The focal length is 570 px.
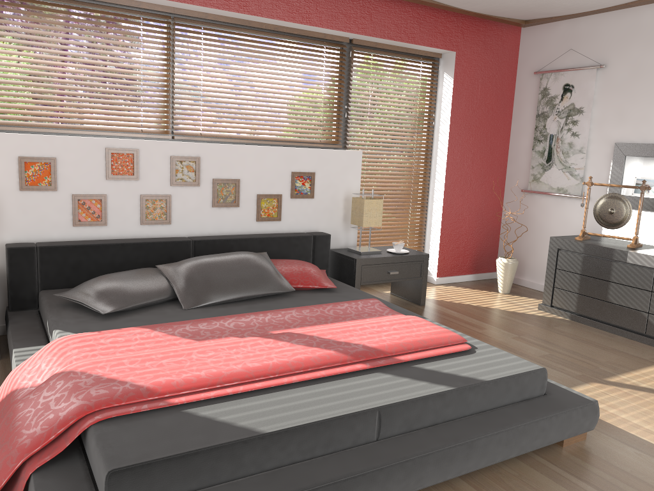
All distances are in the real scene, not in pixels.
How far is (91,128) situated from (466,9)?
3031mm

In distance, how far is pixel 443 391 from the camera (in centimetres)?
219

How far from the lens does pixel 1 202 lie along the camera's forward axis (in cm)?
331

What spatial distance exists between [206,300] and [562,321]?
274 cm

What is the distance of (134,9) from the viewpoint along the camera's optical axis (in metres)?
3.78

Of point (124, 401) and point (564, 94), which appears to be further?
point (564, 94)

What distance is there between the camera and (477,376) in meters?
2.35

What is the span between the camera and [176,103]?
3985 millimetres

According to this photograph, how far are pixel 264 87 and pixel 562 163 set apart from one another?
2695 mm

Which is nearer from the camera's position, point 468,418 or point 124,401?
point 124,401

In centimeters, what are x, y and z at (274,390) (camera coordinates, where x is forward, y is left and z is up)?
(211, 19, -54)

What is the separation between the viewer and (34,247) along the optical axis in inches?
129

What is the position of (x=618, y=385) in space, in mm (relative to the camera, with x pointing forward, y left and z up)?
(3140, -1616, -774)

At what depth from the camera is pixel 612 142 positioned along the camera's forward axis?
463cm

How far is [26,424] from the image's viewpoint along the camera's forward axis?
1893 millimetres

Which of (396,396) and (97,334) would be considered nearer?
(396,396)

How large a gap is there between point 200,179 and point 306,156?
2.79 feet

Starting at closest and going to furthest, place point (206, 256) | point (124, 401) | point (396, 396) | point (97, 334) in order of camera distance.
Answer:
point (124, 401) < point (396, 396) < point (97, 334) < point (206, 256)

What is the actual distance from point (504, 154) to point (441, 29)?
1389mm

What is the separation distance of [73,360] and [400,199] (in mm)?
3498

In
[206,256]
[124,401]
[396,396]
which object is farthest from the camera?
[206,256]

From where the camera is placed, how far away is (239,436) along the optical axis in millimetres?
1772

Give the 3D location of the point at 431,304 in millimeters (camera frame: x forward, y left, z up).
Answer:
(4609, -850, -481)
